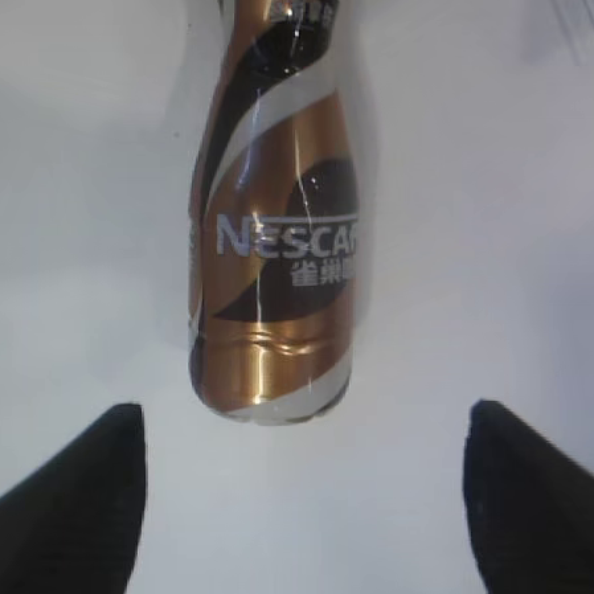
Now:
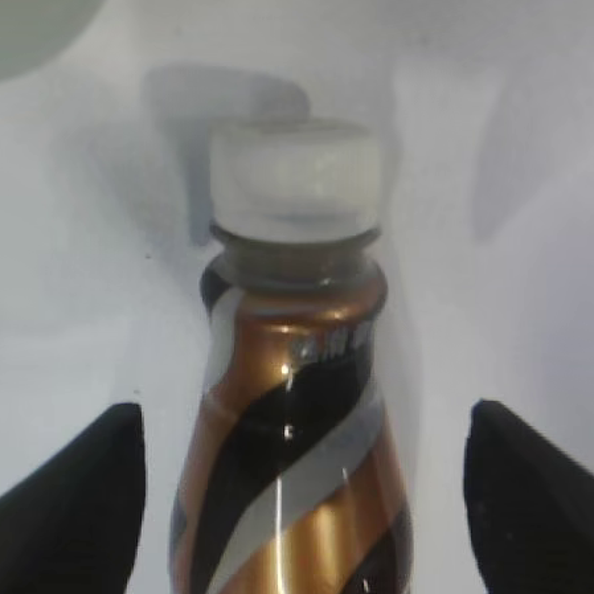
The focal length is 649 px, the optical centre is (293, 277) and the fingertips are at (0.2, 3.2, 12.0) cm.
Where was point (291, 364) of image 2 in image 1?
[268, 19]
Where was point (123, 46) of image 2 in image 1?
out of view
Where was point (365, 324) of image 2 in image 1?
[319, 9]
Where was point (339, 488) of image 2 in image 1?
[299, 112]
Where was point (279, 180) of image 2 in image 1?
out of view
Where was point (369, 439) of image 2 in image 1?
[323, 93]
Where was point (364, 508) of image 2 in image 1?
[315, 134]
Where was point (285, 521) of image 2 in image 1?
[259, 126]
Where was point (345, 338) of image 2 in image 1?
[304, 9]
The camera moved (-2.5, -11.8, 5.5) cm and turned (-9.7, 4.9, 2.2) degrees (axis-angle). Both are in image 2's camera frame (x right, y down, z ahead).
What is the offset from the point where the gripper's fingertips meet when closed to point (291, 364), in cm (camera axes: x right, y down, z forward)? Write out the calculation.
Match in image 1: (268, 19)
Lens distortion: small
Without the rotation = (268, 19) rotated by (9.7, -4.9, -2.2) degrees = (194, -119)
Shift in y = -119 - 364 = -483 px
Pixels from centre = -119 - 277 = -396 px
Depth = (focal length × move down - pixels from centre × move ahead) / shift = (649 × (-11.8) - (-396) × 5.5) / (-483) = (-7658.2 - (-2178)) / (-483) = -5480.2 / (-483) = 11.3 cm
Right of the camera = (x - centre x) × depth / focal length = (291 - 293) × 11.3 / 649 = 0.0 cm
Down from the camera = (y - centre y) × depth / focal length = (364 - 277) × 11.3 / 649 = 1.5 cm
Offset = (right, down, depth) - fingertips = (0.0, 1.5, 11.3) - (0.2, 3.2, 12.0) = (-0.2, -1.7, -0.7) cm
Between the fingers? no
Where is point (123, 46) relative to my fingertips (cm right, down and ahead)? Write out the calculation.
Match in image 1: out of view, so can't triangulate
Estimated depth ≈ 13.8 cm
Right of the camera = (x - centre x) × depth / focal length = (123 - 293) × 13.8 / 649 = -3.6 cm
Down from the camera = (y - centre y) × depth / focal length = (46 - 277) × 13.8 / 649 = -4.9 cm
Offset = (right, down, depth) - fingertips = (-3.6, -4.9, 13.8) - (0.2, 3.2, 12.0) = (-3.8, -8.1, 1.8) cm
Between the fingers? no
